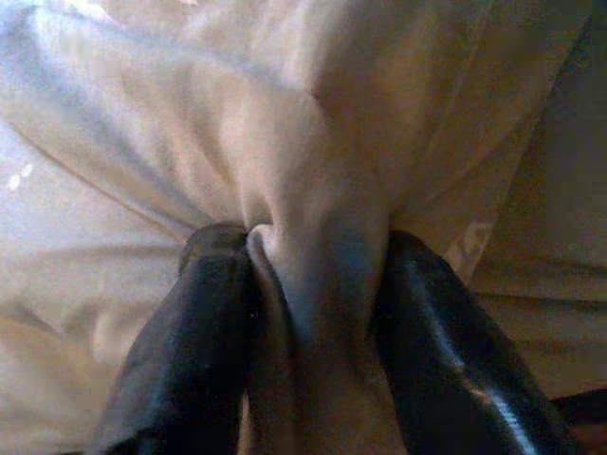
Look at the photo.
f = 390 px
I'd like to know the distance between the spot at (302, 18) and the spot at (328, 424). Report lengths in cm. 8.4
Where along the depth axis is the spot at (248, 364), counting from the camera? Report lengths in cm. 7.2
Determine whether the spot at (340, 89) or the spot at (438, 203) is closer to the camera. spot at (340, 89)
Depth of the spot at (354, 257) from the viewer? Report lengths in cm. 7.3
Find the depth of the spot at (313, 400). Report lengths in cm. 8.2
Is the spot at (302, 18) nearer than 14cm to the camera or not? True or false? true
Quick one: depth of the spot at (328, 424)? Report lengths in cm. 8.4
